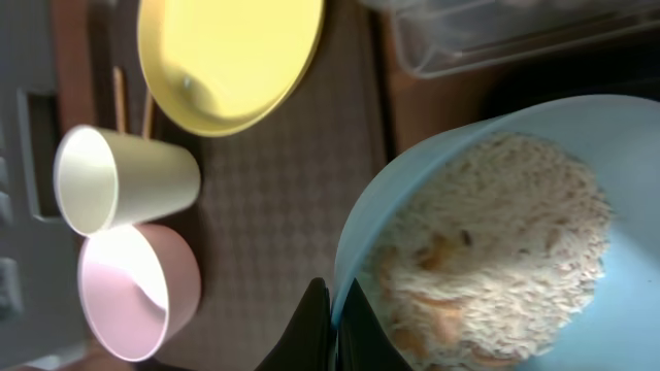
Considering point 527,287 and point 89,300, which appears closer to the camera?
point 527,287

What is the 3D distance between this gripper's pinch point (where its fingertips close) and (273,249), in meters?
0.18

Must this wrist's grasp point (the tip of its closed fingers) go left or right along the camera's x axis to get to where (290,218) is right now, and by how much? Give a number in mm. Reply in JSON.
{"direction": "left", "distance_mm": 28}

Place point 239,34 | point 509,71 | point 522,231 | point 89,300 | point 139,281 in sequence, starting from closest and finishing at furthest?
point 522,231, point 509,71, point 239,34, point 89,300, point 139,281

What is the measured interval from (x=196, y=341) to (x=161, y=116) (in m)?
0.21

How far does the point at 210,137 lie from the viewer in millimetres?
290

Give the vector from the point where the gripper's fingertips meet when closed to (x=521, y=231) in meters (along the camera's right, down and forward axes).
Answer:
(0.075, -0.017, 0.034)

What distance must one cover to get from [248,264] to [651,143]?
256 millimetres

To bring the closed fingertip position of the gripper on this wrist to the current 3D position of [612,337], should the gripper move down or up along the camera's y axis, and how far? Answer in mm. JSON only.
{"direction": "down", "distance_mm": 26}

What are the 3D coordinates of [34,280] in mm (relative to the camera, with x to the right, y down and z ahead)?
(-315, 104, 357)

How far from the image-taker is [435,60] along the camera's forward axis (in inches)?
8.11

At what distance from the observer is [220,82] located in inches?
10.96

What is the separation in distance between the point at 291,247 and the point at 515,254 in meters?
0.17

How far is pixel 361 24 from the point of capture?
0.23m

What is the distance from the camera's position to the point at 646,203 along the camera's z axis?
0.12m

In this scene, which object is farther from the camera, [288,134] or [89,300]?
[89,300]

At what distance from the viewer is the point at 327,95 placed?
24.0 cm

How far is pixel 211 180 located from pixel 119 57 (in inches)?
6.85

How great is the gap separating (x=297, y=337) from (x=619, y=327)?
14.0 centimetres

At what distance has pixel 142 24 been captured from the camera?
294 mm

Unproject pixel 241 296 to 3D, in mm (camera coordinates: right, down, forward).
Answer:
(-73, 96, 285)

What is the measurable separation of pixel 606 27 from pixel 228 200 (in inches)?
10.69

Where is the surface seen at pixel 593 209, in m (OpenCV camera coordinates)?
(0.103, 0.010, 0.128)

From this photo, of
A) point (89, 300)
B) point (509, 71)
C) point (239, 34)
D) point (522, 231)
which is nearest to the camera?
point (522, 231)

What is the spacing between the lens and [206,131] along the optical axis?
26.8 cm

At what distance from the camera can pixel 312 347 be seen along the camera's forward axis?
61 mm
